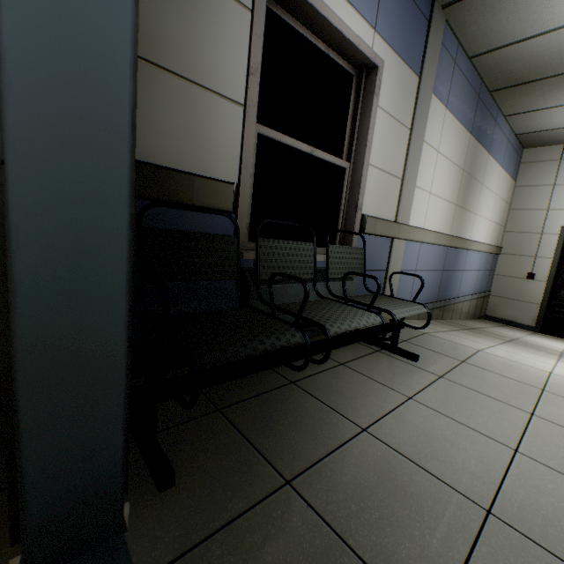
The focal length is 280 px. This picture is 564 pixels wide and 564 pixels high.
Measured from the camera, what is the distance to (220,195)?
64.8 inches

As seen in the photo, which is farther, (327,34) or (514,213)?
(514,213)

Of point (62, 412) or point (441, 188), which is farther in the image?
point (441, 188)

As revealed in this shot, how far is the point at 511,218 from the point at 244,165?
719cm

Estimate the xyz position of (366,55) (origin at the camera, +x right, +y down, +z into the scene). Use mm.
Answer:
(680, -1834, 2279)

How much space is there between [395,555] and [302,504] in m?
0.29

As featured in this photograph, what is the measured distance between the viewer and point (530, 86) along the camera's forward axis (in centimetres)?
396

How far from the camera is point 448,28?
309 cm

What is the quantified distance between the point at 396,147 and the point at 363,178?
67 centimetres

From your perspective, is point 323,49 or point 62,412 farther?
point 323,49

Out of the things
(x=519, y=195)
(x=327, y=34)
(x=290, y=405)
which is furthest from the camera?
(x=519, y=195)

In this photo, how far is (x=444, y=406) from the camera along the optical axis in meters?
1.63

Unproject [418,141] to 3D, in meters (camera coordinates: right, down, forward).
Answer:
(1.48, -1.53, 3.07)

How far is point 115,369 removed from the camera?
0.68 meters

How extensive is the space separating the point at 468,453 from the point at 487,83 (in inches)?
195

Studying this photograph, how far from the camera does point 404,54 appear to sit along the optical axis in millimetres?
2658

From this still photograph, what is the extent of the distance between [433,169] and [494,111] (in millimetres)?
2331

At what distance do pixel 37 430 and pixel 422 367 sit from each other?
225 centimetres

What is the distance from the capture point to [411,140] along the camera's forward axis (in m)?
2.97

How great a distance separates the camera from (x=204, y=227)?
5.49ft

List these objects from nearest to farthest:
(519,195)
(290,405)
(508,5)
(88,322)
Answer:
1. (88,322)
2. (290,405)
3. (508,5)
4. (519,195)

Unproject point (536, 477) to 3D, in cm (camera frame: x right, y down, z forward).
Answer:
(106, 81, 117)

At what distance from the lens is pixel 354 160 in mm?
2596
